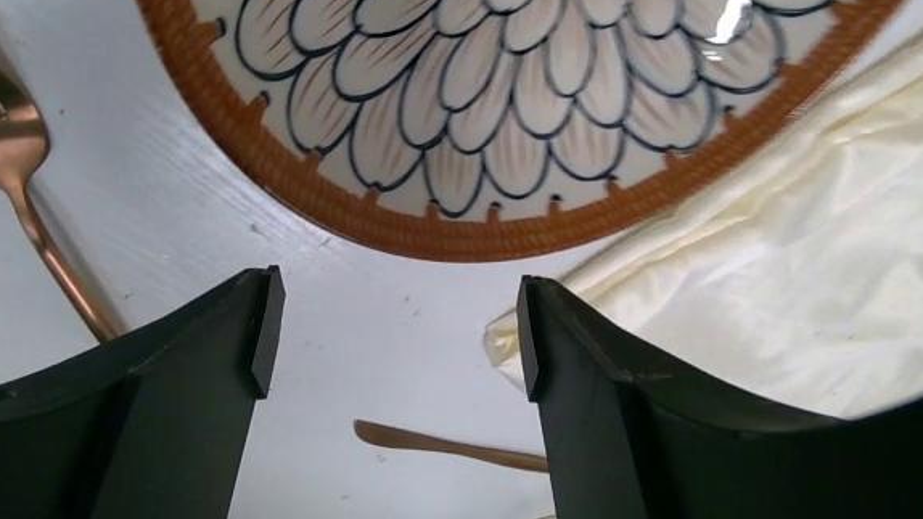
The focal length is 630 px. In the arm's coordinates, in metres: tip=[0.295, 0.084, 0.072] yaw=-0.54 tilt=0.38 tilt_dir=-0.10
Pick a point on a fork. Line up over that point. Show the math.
Fork: at (4, 171)
Spot straight below the gripper: (366, 218)
Offset right in the image: about -0.087 m
Offset up in the image: about 0.012 m
Image right, in the arm's axes = (cos(yaw), sin(yaw)) = (cos(-0.54), sin(-0.54)) = (0.858, -0.514)
Image up, in the arm's axes = (-sin(yaw), cos(yaw)) = (0.514, 0.858)
Move = offset right * image right + offset up * image up = -0.087 * (0.858, -0.514) + 0.012 * (0.514, 0.858) = (-0.068, 0.055) m
Target = tip + move = (0.295, 0.084) + (-0.068, 0.055) = (0.227, 0.139) m
Length of the move = sqrt((-0.068)^2 + 0.055^2) = 0.087 m
Lined up before moving (within 0.02 m)? 0.087 >= 0.02, so no
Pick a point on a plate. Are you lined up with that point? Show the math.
Plate: at (534, 2)
Spot straight below the gripper: (366, 218)
Offset right in the image: about 0.057 m
Offset up in the image: about 0.041 m
Image right, in the arm's axes = (cos(yaw), sin(yaw)) = (cos(-0.54), sin(-0.54)) = (0.858, -0.514)
Image up, in the arm's axes = (-sin(yaw), cos(yaw)) = (0.514, 0.858)
Move = offset right * image right + offset up * image up = 0.057 * (0.858, -0.514) + 0.041 * (0.514, 0.858) = (0.070, 0.006) m
Target = tip + move = (0.295, 0.084) + (0.070, 0.006) = (0.365, 0.090) m
Length of the move = sqrt(0.070^2 + 0.006^2) = 0.070 m
Lined up (within 0.02 m)? 0.070 >= 0.02, so no
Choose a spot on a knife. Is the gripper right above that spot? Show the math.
Knife: at (446, 447)
Spot straight below the gripper: (366, 218)
Offset right in the image: about 0.045 m
Offset up in the image: about -0.223 m
Image right, in the arm's axes = (cos(yaw), sin(yaw)) = (cos(-0.54), sin(-0.54)) = (0.858, -0.514)
Image up, in the arm's axes = (-sin(yaw), cos(yaw)) = (0.514, 0.858)
Move = offset right * image right + offset up * image up = 0.045 * (0.858, -0.514) + (-0.223) * (0.514, 0.858) = (-0.076, -0.214) m
Target = tip + move = (0.295, 0.084) + (-0.076, -0.214) = (0.219, -0.130) m
Length of the move = sqrt((-0.076)^2 + (-0.214)^2) = 0.227 m
Lined up (within 0.02 m)? 0.227 >= 0.02, so no
